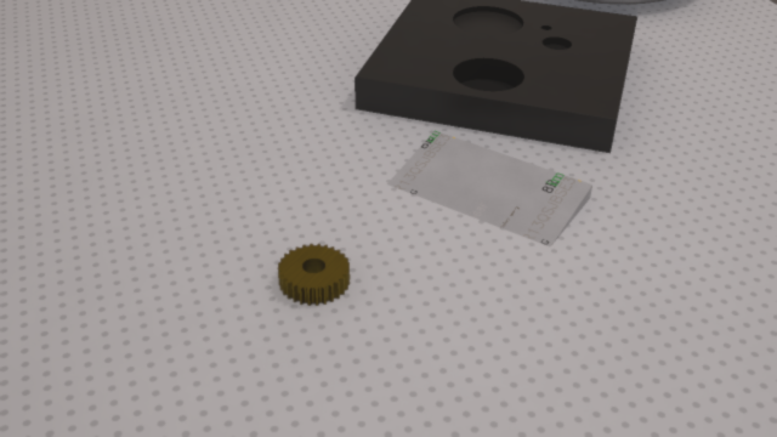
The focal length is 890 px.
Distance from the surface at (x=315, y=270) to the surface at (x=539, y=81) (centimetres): 22 cm
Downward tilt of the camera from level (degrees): 37 degrees
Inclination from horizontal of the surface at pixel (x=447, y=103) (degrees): 90 degrees
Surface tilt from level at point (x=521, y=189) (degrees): 10 degrees
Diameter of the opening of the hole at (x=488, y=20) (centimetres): 5 cm
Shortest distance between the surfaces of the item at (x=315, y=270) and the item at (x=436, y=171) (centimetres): 8 cm
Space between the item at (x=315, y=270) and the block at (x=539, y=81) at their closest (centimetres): 16 cm
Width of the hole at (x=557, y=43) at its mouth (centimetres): 2 cm
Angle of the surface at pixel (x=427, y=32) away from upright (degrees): 90 degrees
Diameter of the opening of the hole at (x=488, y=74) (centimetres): 5 cm
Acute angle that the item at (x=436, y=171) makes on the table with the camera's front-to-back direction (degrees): 58 degrees
